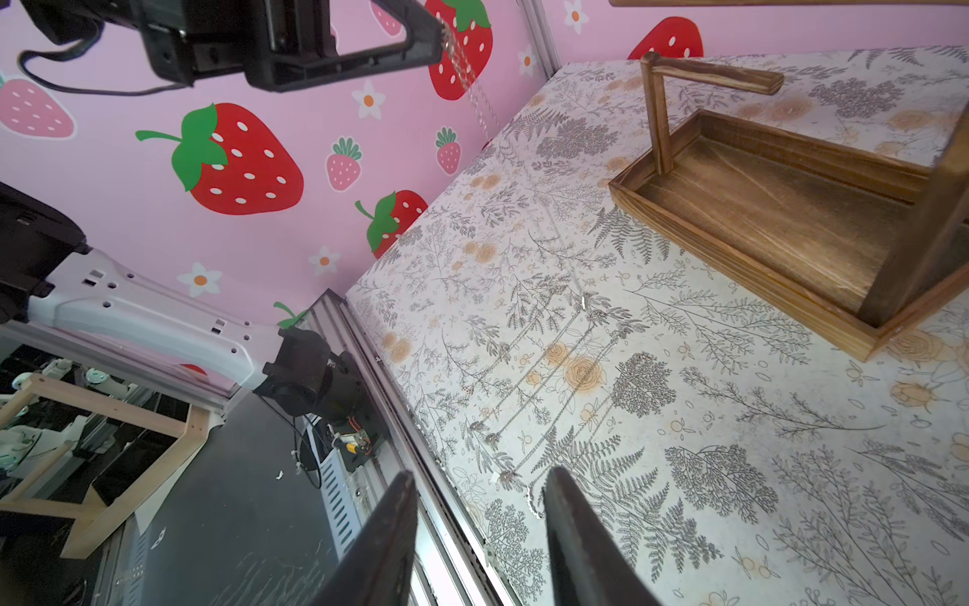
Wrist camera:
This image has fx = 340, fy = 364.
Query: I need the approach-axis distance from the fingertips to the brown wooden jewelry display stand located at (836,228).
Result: 26.6 centimetres
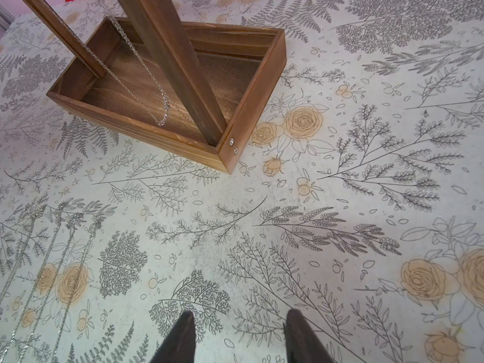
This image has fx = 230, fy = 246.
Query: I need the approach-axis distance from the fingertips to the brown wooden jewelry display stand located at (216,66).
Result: 27.7 centimetres
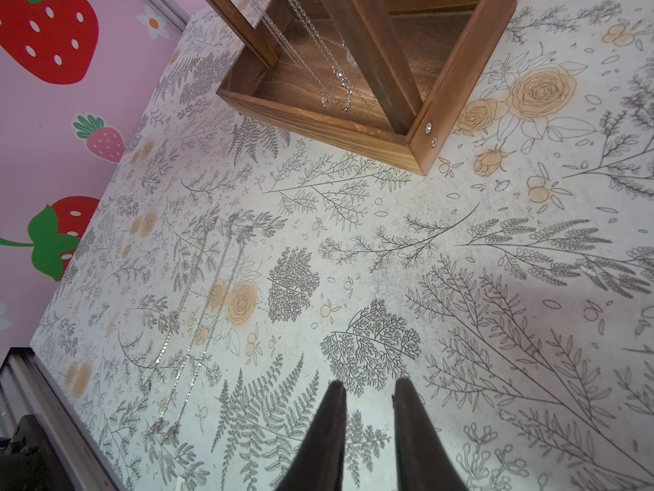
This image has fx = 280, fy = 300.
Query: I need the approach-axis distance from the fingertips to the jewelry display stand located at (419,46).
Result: 24.0 centimetres
